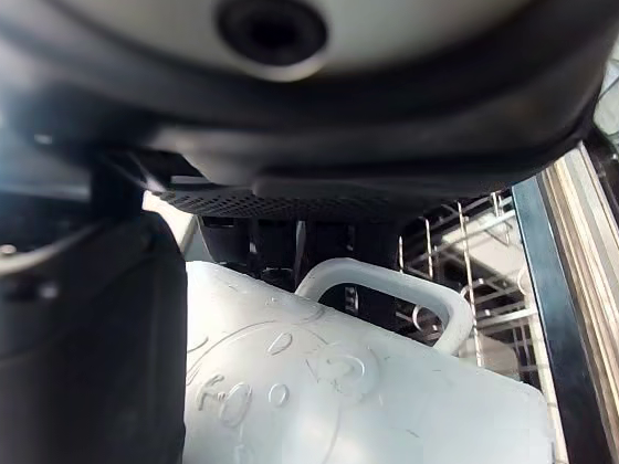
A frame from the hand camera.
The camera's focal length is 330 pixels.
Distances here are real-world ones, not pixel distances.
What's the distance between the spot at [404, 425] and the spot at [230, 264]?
Around 9.5 cm

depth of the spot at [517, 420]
Around 7.6 cm

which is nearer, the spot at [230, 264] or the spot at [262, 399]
The spot at [262, 399]

